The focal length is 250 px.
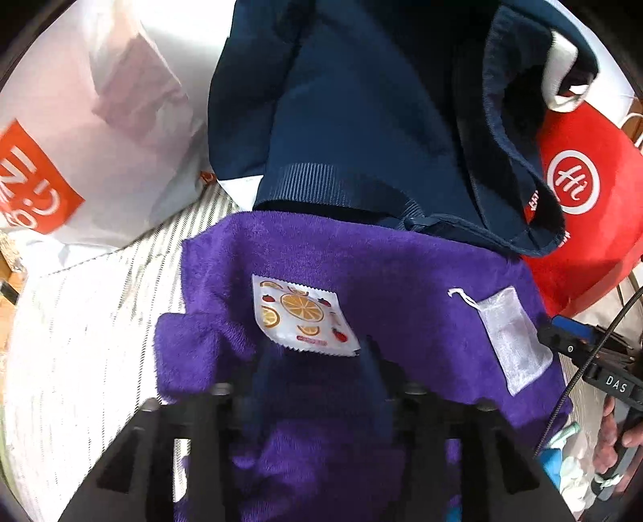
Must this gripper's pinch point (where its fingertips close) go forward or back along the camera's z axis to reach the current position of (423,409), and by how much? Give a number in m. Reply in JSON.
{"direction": "back", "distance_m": 0.065}

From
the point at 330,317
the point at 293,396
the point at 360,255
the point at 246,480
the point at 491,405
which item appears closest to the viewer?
the point at 491,405

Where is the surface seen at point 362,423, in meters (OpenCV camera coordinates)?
(0.028, 0.090, 0.134)

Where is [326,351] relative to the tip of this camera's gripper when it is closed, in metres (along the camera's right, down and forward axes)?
(0.006, 0.010, 0.016)

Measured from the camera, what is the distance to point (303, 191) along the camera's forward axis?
0.482 ft

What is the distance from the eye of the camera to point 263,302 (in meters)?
0.15

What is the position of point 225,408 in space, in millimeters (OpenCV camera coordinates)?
(-32, 45, 73)

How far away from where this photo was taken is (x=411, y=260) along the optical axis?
0.20 meters

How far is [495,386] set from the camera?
164 millimetres

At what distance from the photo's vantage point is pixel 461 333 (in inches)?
7.41

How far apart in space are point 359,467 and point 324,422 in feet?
0.13

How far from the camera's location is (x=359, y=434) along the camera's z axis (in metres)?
0.13

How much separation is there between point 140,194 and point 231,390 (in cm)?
16.2

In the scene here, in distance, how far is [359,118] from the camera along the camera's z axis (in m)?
0.18

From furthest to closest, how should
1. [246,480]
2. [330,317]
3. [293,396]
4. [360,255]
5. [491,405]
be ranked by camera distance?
1. [360,255]
2. [330,317]
3. [293,396]
4. [246,480]
5. [491,405]

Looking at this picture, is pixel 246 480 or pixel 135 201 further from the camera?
pixel 135 201

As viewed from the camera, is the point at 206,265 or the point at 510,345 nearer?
the point at 206,265

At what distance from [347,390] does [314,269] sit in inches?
3.46

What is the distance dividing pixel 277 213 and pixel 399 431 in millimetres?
150

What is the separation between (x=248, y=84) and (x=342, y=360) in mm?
220

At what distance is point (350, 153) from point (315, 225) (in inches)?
2.92

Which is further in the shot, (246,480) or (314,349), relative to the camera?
(314,349)

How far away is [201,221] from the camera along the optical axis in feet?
0.66

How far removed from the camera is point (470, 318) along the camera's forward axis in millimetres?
198

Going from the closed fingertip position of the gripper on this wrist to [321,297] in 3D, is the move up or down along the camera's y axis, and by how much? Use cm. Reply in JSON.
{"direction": "up", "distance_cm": 2.2}

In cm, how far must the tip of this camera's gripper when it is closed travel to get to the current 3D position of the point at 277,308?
3.7

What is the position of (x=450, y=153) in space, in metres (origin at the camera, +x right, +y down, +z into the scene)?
(0.141, -0.134, 0.210)
